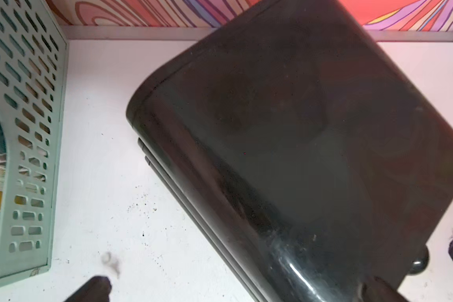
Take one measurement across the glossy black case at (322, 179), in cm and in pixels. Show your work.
Actual span ≈ 18.8 cm
Edge pixels: (200, 41), (405, 273)
Apparent span = √((405 − 200)² + (273 − 41)²) = 310 px
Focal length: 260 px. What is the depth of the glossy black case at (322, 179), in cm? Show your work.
Depth = focal length × actual span ÷ apparent span = 260 × 18.8 ÷ 310 = 15.8 cm
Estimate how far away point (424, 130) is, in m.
0.194
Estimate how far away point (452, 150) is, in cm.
19.5
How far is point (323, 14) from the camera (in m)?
0.204
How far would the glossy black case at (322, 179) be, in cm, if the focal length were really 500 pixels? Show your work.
Depth = focal length × actual span ÷ apparent span = 500 × 18.8 ÷ 310 = 30.3 cm
